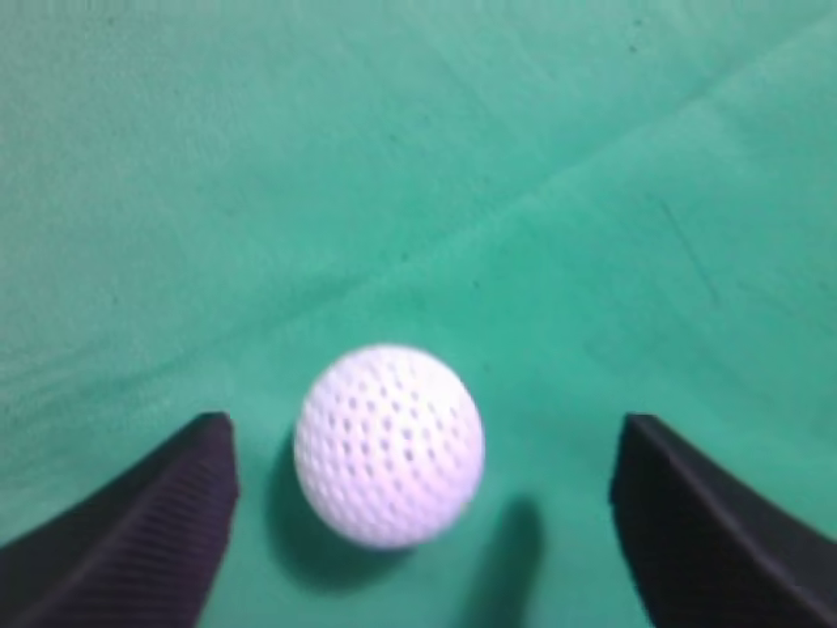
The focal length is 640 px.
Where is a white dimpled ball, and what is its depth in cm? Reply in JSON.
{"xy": [387, 441], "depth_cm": 12.2}
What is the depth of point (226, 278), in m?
0.155
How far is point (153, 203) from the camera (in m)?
0.153
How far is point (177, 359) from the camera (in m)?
0.156
